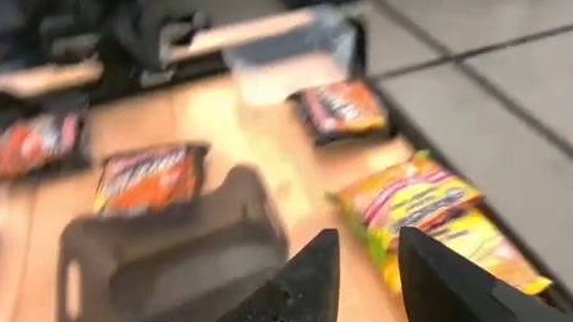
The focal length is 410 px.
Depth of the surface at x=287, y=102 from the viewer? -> about 66.5 cm
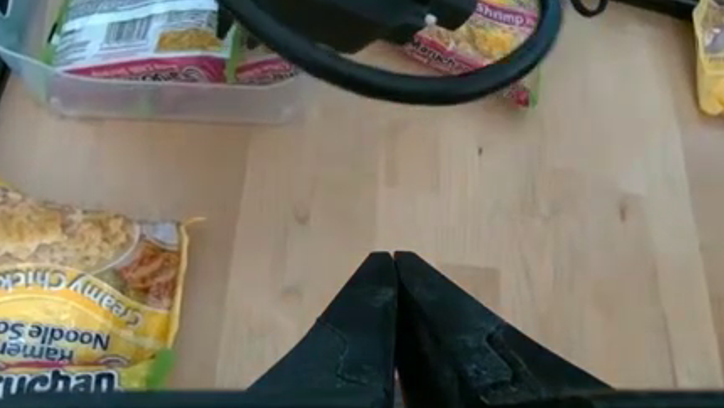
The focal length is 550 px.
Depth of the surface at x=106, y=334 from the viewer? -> about 28.6 cm
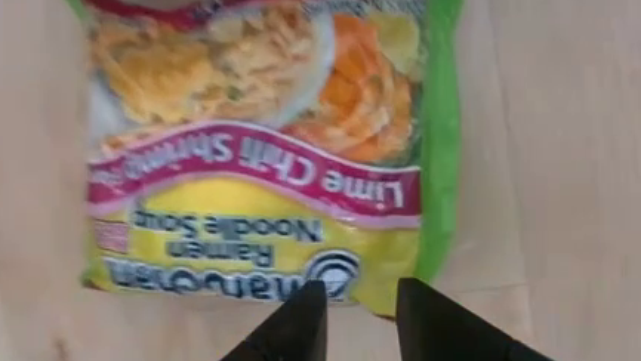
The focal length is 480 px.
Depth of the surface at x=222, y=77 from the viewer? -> about 15.6 cm
